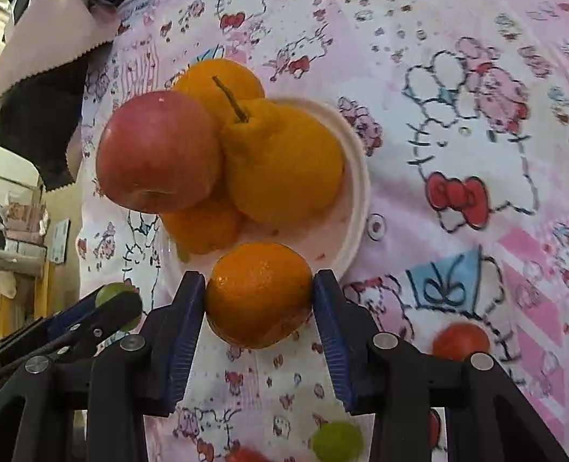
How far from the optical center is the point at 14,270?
3.928ft

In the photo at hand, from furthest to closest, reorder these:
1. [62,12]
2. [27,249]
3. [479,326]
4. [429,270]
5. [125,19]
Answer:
1. [27,249]
2. [125,19]
3. [62,12]
4. [429,270]
5. [479,326]

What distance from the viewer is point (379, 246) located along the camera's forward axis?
216 millimetres

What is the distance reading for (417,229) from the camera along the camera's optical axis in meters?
0.205

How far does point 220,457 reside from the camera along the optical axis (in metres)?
0.231

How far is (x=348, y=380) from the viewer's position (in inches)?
2.82

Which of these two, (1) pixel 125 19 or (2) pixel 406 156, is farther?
(1) pixel 125 19

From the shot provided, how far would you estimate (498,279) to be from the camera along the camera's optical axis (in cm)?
16.7

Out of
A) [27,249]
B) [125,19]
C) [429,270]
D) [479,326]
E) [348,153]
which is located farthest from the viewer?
[27,249]

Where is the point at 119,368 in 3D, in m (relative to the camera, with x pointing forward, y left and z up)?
(0.066, 0.037, -0.033)

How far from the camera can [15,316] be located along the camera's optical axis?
124.3 cm

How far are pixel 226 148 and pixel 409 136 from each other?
0.127 meters

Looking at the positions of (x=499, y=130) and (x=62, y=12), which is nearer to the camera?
(x=499, y=130)

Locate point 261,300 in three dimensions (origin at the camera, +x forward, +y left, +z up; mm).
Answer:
(117, 8, -25)

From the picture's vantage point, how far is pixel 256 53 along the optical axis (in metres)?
0.321

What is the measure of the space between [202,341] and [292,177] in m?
0.168

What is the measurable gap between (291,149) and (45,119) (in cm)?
49.8

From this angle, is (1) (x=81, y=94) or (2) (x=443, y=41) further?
(1) (x=81, y=94)

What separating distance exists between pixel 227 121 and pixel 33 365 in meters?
0.162

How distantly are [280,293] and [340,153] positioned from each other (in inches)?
5.30

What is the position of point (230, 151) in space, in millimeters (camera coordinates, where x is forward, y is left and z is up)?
(190, 31, 47)

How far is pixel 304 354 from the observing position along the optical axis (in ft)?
0.735

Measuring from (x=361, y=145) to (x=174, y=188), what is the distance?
124 mm
